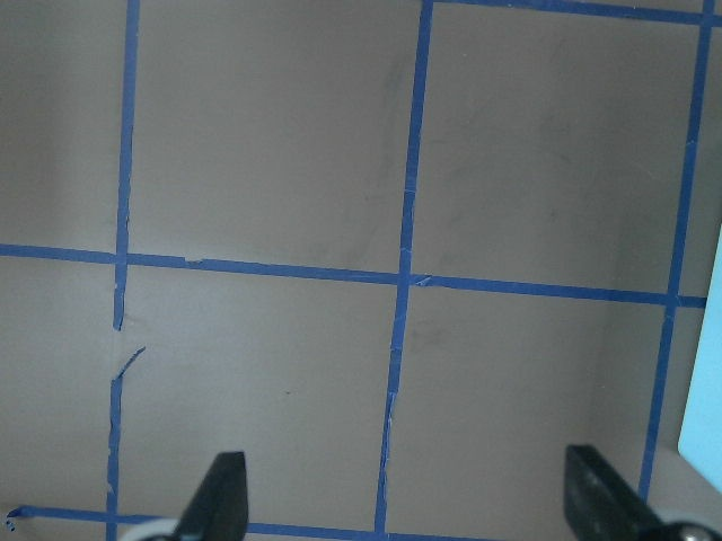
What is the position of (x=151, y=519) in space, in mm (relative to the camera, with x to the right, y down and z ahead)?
(-195, 230, 483)

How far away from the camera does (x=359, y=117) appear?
17.58 inches

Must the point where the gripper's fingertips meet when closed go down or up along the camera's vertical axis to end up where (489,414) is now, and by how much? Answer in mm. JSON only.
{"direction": "down", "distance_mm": 72}

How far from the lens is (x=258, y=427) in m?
0.474

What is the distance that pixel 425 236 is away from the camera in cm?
45.7

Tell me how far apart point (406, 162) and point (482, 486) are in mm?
302

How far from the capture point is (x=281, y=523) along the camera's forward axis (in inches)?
19.07

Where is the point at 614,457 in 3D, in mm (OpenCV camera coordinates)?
(230, 171, 480)

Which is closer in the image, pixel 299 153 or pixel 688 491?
pixel 299 153

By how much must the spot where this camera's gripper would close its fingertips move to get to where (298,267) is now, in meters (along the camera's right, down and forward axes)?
(-0.069, -0.060, 0.299)

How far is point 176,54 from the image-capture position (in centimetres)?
44.0

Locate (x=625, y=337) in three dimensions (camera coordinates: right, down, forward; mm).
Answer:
(234, 60, 468)

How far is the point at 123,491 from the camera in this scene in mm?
480

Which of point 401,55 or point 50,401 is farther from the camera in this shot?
point 50,401

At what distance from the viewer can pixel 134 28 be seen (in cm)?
43.7

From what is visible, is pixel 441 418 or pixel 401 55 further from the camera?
pixel 441 418

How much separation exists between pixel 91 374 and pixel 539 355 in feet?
1.314

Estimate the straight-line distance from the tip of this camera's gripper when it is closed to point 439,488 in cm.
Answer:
35.7

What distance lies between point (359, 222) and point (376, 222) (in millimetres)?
15

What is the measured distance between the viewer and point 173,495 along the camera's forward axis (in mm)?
481

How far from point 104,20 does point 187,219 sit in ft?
0.583

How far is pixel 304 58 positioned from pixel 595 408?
1.317 ft

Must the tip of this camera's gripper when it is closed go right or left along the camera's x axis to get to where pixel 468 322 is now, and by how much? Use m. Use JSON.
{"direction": "right", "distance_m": 0.082}

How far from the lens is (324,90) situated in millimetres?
444

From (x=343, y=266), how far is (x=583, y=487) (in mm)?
341
